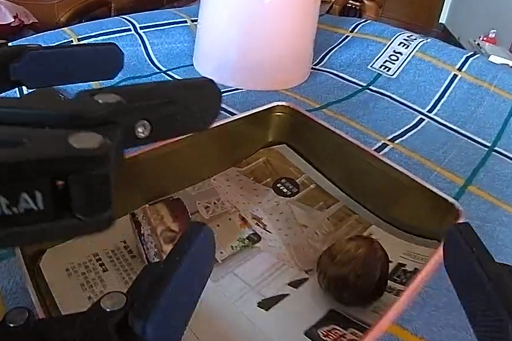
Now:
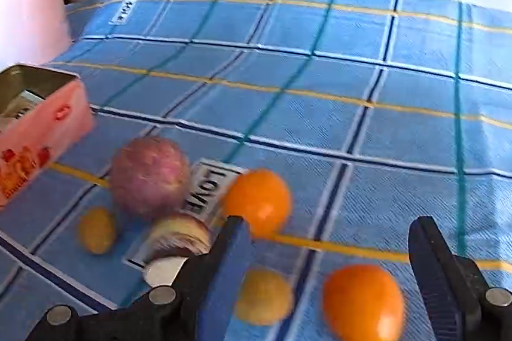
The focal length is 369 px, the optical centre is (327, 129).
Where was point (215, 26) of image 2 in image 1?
out of view
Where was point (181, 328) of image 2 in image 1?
on the gripper
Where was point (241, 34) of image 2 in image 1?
out of view
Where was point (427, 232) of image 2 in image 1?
on the gripper
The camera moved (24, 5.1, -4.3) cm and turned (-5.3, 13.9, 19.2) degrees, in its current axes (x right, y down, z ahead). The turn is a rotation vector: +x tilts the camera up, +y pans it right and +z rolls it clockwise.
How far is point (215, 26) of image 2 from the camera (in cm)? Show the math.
Match in image 1: out of view, so can't triangulate
Depth by eye ≈ 43.0 cm
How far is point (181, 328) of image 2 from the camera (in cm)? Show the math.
Match in image 1: it moves with the camera, so can't triangulate
Depth by eye ≈ 6.5 cm
